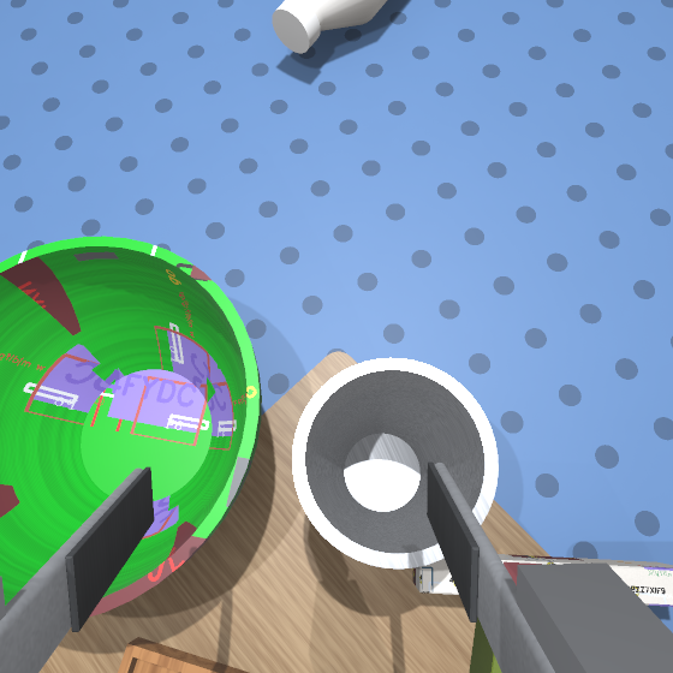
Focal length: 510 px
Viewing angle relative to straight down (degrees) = 18
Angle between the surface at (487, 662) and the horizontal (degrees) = 89
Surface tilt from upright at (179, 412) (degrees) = 90
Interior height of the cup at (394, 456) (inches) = 3.7
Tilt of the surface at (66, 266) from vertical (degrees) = 10
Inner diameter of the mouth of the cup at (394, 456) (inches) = 2.5
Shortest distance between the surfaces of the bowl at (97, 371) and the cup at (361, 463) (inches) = 0.7
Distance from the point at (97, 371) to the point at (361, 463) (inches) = 6.2
